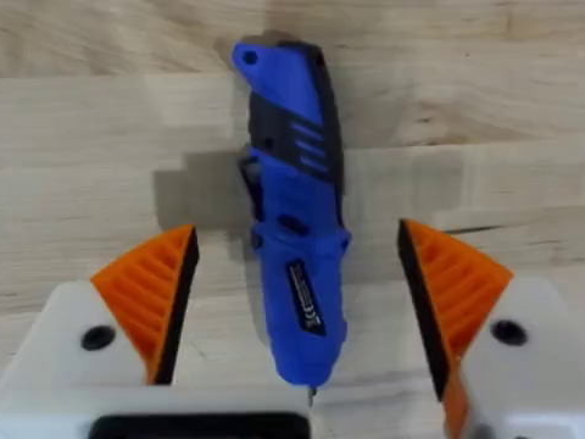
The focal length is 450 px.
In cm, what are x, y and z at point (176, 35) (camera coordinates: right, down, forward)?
(-6.1, -9.7, 23.3)

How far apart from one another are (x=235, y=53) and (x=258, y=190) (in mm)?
70

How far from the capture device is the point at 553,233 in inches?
12.23

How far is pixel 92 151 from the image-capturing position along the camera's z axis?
247mm

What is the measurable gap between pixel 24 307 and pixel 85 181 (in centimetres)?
9.3

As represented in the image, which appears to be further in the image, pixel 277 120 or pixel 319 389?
pixel 319 389

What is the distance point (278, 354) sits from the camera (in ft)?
0.885

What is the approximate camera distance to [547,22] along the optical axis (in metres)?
0.259

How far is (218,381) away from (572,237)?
26.8cm

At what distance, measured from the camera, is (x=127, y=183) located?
256 mm

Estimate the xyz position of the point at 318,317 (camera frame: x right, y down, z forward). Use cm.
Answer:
(1.5, 5.5, 25.3)

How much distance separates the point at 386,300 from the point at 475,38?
0.175 m

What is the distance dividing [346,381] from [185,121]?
0.714 feet

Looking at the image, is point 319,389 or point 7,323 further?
point 319,389

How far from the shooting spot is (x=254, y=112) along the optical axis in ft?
0.737

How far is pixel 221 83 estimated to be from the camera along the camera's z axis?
24.5cm

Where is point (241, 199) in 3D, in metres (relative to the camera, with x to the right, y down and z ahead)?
(-0.031, -0.012, 0.269)

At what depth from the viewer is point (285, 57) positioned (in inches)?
8.37

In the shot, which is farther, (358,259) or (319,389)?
(319,389)

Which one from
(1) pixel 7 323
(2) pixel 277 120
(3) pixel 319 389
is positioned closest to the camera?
(2) pixel 277 120

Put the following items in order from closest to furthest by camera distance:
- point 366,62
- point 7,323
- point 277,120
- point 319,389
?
point 277,120
point 366,62
point 7,323
point 319,389

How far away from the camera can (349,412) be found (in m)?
0.344

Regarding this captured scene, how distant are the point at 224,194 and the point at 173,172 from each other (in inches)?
1.27
